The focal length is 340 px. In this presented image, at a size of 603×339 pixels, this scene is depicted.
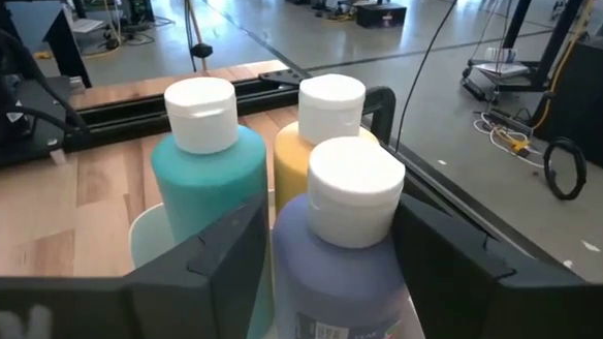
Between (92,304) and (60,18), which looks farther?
(60,18)

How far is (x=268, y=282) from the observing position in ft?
0.632

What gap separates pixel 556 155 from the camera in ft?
6.067

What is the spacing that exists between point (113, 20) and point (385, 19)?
307.5 cm

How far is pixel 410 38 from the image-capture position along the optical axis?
12.036ft

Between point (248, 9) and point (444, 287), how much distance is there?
5.044 metres

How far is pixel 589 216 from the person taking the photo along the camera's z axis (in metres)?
1.535

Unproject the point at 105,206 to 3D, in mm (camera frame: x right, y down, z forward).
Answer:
(-184, 34, 313)

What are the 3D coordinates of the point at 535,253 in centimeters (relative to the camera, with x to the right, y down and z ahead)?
(95.6, 34.4, 135.8)

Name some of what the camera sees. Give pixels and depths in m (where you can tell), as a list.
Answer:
- purple-blue paint bottle [341, 263]: 0.094 m
- yellow bottle [320, 133]
- teal bottle [210, 195]: 0.133 m

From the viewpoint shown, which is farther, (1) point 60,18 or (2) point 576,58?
(2) point 576,58

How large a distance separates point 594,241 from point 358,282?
6.018 feet

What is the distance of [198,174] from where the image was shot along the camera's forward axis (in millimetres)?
132

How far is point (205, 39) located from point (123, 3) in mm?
1128

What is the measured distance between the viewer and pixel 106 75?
8.991 feet

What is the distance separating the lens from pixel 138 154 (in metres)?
0.379

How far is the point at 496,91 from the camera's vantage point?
2.375m
